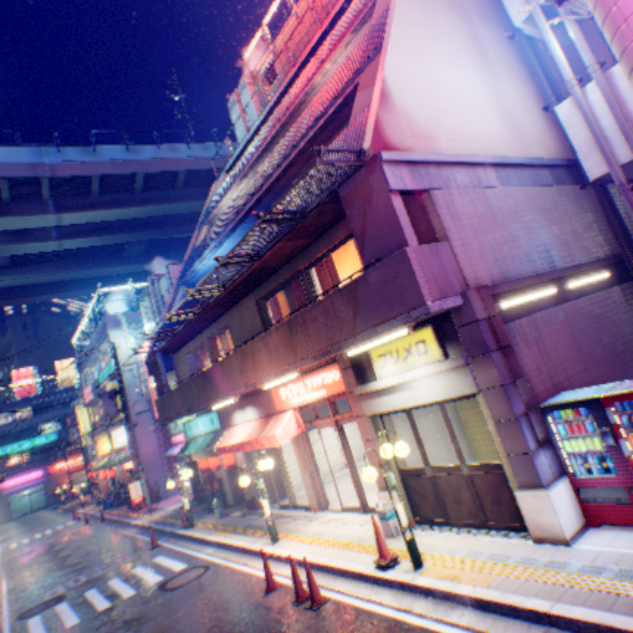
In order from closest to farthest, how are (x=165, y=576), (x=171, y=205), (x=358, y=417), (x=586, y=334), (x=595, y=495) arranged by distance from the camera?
1. (x=595, y=495)
2. (x=586, y=334)
3. (x=358, y=417)
4. (x=165, y=576)
5. (x=171, y=205)

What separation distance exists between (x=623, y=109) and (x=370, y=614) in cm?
1143

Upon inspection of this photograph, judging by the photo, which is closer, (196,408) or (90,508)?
(196,408)

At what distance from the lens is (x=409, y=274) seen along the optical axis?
325 inches

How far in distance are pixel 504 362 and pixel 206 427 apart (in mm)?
15108

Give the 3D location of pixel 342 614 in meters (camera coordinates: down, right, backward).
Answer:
(5.15, 0.47, -8.80)

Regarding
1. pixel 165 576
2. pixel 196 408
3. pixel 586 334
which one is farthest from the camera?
pixel 196 408

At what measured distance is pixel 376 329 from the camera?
9290 mm

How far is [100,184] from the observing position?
3882 cm

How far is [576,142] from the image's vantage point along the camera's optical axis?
10.9 m

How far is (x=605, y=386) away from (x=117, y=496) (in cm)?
3700

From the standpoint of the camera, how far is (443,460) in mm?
12455

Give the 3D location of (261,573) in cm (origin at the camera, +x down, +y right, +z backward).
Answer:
(624, -134, -1236)

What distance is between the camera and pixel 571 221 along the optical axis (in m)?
11.7

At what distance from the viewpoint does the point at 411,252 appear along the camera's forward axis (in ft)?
27.1

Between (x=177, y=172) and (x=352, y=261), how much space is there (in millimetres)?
33188

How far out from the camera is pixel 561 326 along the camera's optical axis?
994cm

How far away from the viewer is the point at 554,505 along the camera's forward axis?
311 inches

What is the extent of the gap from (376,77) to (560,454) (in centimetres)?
844

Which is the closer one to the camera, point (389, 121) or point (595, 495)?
point (595, 495)

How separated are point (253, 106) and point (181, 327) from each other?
12.7 meters

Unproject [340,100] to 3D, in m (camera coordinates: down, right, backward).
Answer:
(-5.67, 0.64, -11.80)

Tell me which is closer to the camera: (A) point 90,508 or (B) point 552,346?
(B) point 552,346
